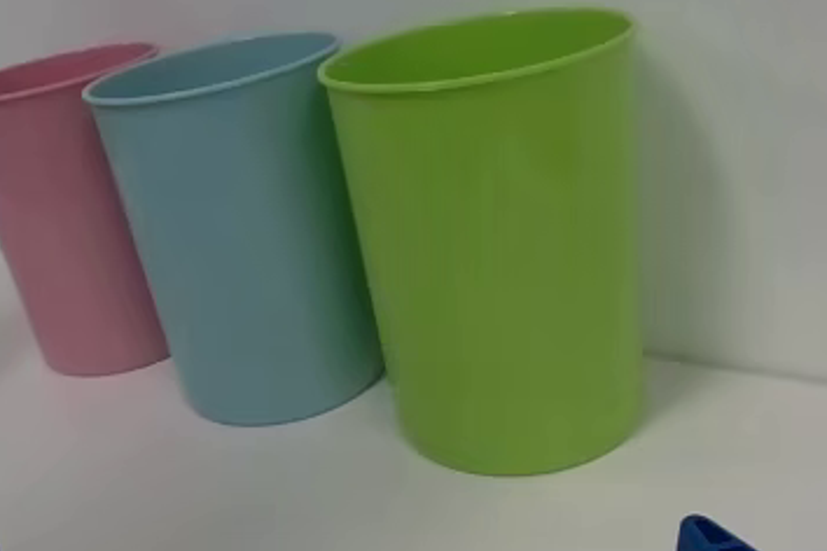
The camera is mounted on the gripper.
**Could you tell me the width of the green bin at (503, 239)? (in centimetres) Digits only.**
14.0

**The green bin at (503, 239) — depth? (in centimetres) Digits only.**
44.0

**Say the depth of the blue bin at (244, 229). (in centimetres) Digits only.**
53.6

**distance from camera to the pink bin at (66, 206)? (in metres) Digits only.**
0.641

